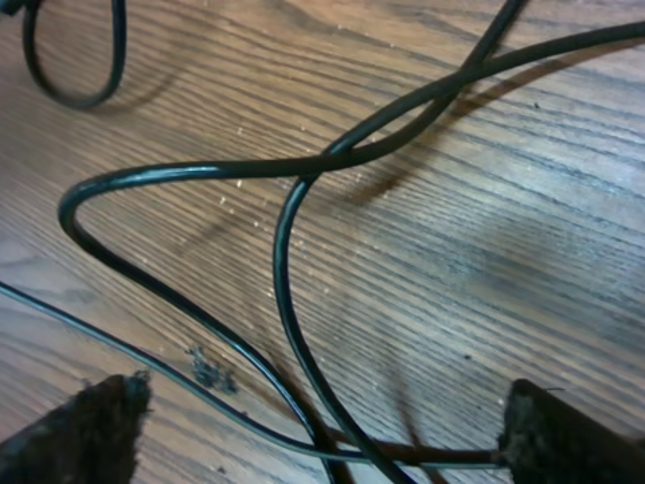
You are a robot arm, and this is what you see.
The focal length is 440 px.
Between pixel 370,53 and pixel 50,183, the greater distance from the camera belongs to pixel 50,183.
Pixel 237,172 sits 12 cm from the camera.
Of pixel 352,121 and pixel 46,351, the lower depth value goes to pixel 352,121.
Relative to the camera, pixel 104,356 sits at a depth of 21 cm.
